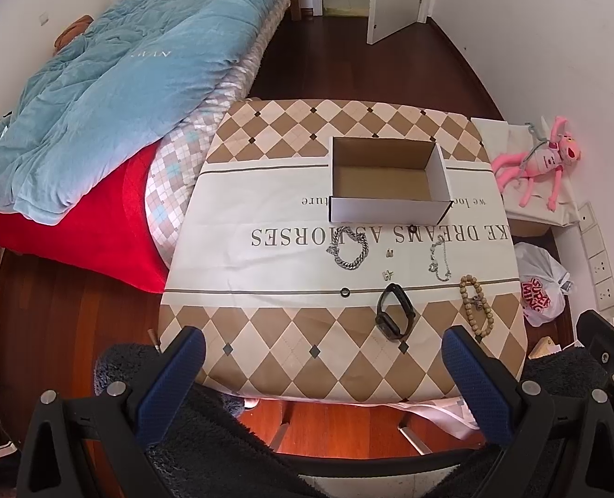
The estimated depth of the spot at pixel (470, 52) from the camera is 46.4 inches.
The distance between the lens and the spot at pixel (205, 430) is 10.5 inches.
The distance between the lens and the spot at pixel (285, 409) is 27.9 inches.
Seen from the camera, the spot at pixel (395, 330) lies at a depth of 13.4 inches.
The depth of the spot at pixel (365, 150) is 17.5 inches.
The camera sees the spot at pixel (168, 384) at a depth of 3.0 inches.
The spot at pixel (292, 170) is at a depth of 19.2 inches.
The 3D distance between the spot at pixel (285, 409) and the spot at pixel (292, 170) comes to 24.8 inches.
